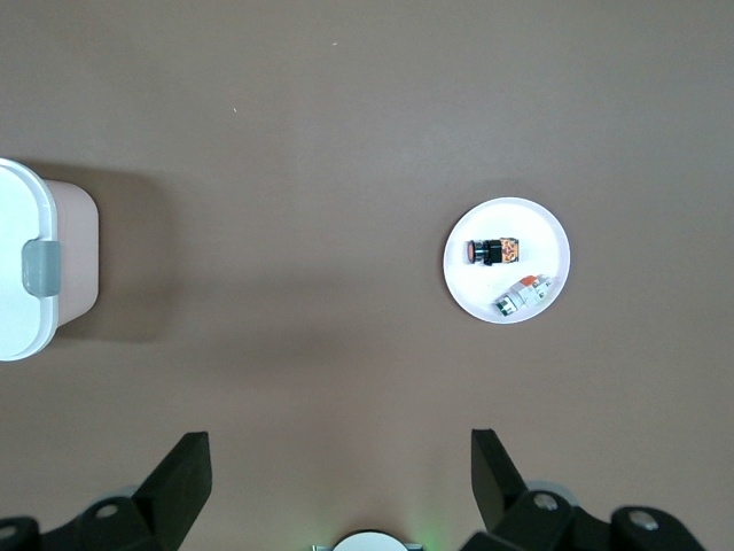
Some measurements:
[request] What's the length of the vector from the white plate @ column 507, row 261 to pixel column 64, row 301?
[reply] 595 millimeters
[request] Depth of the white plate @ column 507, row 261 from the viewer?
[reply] 636 millimeters
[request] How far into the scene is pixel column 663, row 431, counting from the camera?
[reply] 702 millimeters
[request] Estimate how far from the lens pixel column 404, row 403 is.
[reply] 696 millimeters
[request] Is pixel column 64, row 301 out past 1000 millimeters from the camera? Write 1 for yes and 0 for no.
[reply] 0
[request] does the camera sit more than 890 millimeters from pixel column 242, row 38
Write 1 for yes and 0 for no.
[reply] 0
